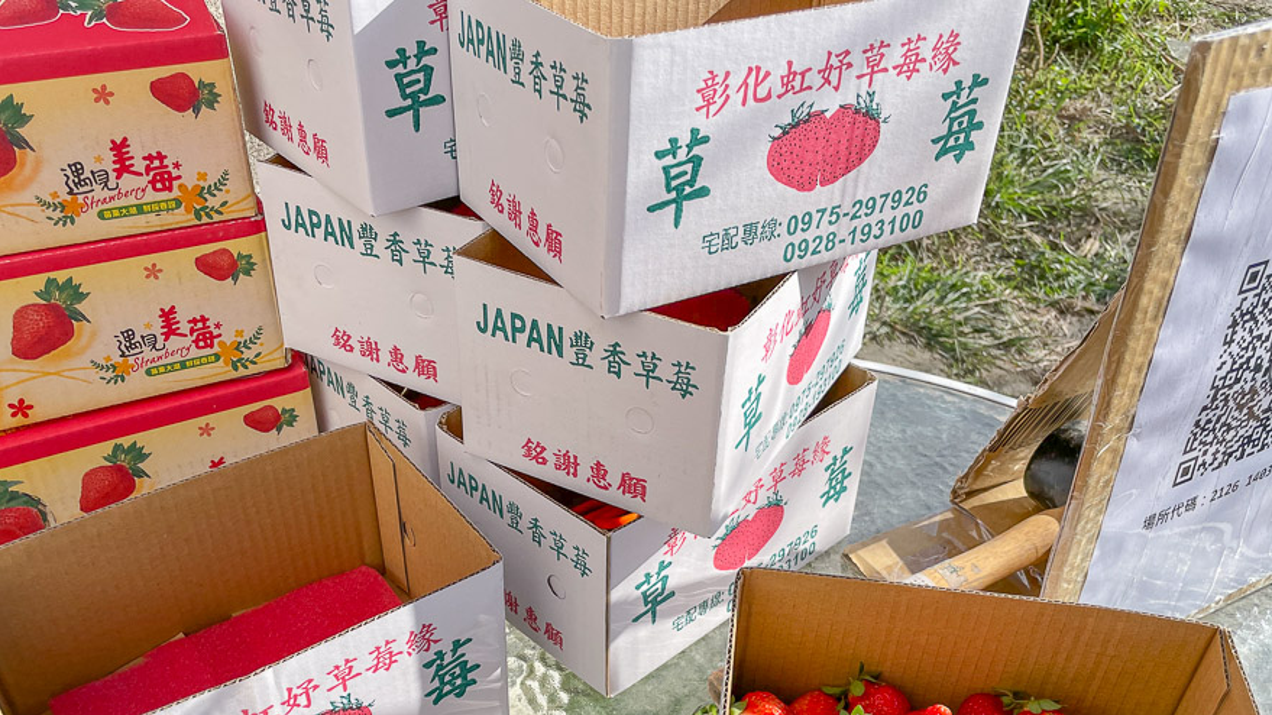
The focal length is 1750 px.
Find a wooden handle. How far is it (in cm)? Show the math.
Pixel: (996, 555)
Opposite edges: (910, 584), (1062, 518)
Size in pixels = sqrt((1062 - 910)**2 + (584 - 518)**2) = 166 px
Real size ~ 9.0 cm
Depth = focal length * real size / size in pixels = 1750 * 9.0 / 166 = 94.9 cm
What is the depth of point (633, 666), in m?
0.92
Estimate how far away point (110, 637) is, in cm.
93.5
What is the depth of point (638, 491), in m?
0.86
